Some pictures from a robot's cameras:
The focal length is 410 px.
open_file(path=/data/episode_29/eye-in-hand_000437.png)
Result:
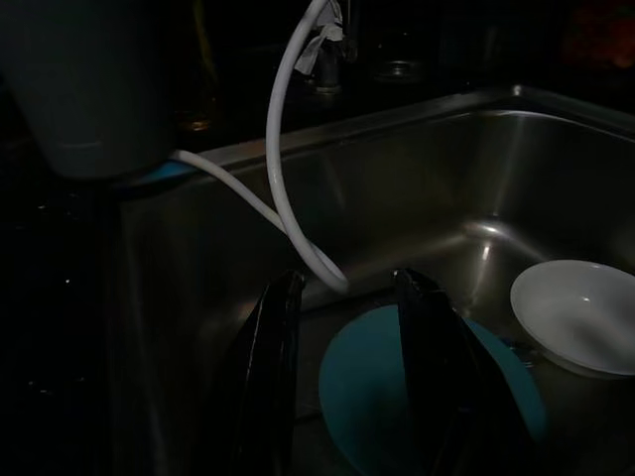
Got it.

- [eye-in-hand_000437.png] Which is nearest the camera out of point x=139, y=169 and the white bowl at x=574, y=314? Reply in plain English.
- point x=139, y=169
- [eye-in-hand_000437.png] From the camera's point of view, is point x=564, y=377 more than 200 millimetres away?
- Yep.
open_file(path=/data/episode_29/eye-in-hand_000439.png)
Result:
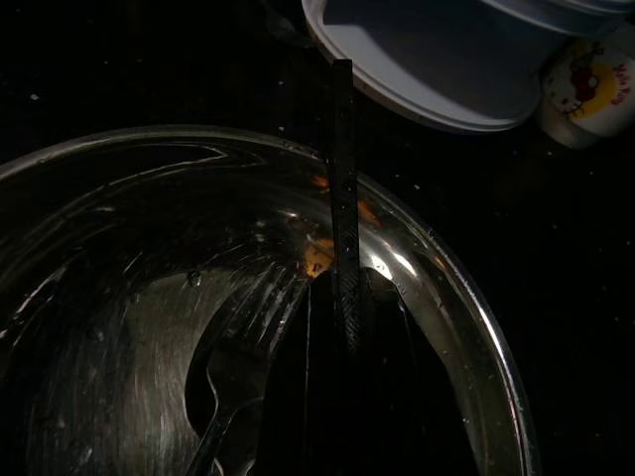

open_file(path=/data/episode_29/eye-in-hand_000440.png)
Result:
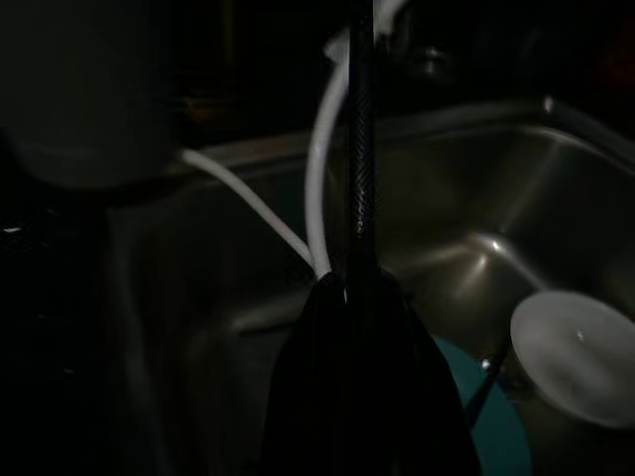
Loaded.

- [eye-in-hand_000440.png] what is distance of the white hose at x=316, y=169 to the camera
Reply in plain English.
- Around 208 millimetres.
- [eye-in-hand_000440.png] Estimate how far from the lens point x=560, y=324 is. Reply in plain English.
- Looks like 474 millimetres.
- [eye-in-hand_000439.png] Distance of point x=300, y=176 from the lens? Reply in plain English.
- Maybe 153 millimetres.
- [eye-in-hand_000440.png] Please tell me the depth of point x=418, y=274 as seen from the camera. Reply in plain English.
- Estimated at 523 millimetres.
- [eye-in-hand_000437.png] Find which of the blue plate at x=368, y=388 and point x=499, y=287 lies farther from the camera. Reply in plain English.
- Point x=499, y=287, I'd say.
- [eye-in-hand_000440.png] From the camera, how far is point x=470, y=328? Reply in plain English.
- Its depth is about 483 millimetres.
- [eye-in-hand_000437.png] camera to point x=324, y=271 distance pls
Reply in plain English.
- About 323 millimetres.
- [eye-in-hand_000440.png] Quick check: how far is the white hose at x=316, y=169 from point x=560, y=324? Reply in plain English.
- About 413 millimetres, straight-line.
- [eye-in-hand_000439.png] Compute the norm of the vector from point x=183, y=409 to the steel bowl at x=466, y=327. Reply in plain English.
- Estimated: 100 millimetres.
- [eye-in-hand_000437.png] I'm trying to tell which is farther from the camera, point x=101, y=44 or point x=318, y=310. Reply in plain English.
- Probably point x=318, y=310.
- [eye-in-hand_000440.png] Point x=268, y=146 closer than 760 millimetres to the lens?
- Yep.
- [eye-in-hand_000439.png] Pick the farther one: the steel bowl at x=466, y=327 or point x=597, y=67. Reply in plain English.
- Point x=597, y=67 lies farther out.
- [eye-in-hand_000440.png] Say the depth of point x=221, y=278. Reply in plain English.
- About 389 millimetres from the camera.
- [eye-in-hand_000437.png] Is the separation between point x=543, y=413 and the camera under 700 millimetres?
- Yep.
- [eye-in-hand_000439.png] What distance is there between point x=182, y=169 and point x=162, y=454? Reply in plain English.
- Roughly 94 millimetres.
